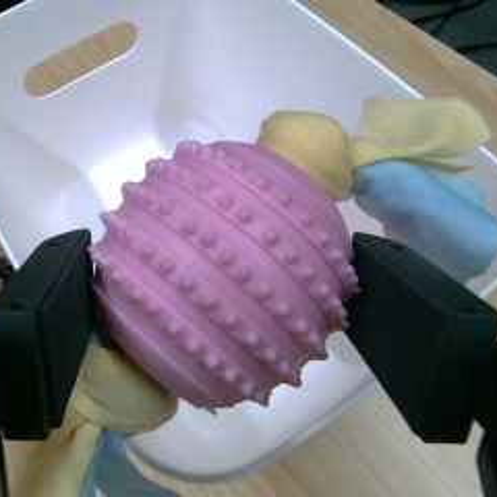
### Give your best guess for how wide the pink toy is. Answer in meters.
0.048 metres.

